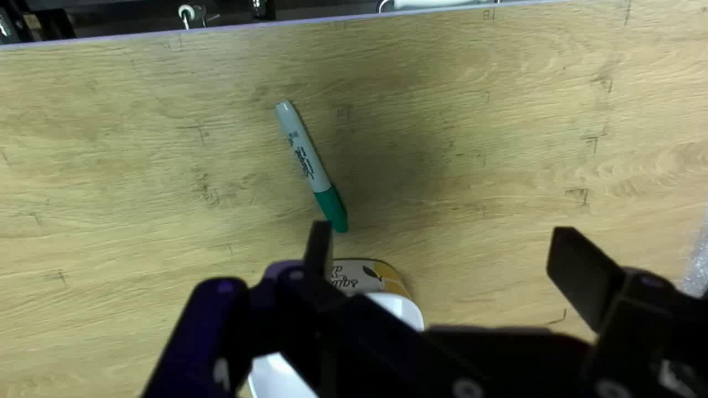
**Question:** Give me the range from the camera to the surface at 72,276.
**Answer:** about 377mm

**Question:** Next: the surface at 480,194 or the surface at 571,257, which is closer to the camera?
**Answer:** the surface at 571,257

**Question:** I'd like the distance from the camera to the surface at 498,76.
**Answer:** about 371mm

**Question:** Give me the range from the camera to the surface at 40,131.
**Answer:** about 316mm

